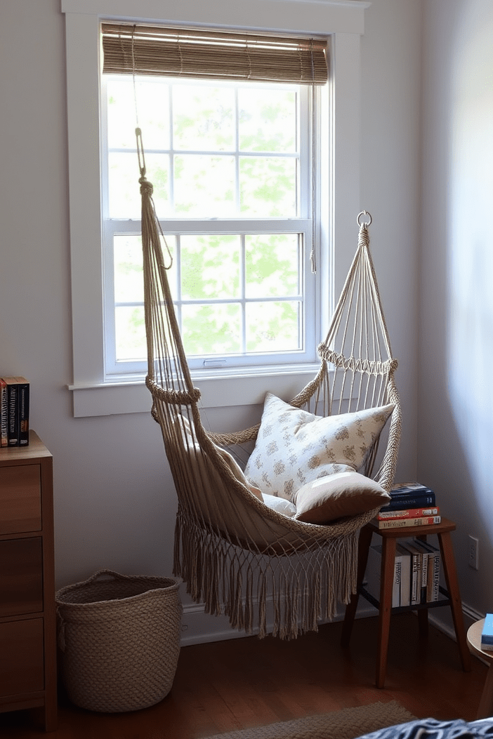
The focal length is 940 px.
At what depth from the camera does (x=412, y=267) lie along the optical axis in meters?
3.47

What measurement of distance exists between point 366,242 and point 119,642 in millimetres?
1488

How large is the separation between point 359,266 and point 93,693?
5.31 feet

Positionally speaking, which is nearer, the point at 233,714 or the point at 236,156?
the point at 233,714

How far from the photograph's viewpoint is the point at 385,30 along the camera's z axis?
3331 mm

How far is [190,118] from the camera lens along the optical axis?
3.20m

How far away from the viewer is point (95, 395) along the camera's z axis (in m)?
3.07

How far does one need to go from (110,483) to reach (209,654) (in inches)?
26.5

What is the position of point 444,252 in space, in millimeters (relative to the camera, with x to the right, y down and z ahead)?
(706, -419, 3316)

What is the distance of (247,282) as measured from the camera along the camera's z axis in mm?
3342

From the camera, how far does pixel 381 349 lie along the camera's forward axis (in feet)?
11.1

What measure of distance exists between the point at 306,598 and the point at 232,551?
0.26 metres

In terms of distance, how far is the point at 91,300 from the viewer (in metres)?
3.04

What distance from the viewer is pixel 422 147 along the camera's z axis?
11.3ft

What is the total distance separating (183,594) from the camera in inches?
128

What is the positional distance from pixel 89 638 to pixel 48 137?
1527mm

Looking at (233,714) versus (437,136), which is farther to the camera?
(437,136)

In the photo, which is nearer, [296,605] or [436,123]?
[296,605]

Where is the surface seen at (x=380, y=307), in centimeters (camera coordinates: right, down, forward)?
(45, -21, 313)

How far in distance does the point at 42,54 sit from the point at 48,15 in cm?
12

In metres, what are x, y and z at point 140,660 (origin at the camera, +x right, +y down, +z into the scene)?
(-0.31, 0.85, 2.77)
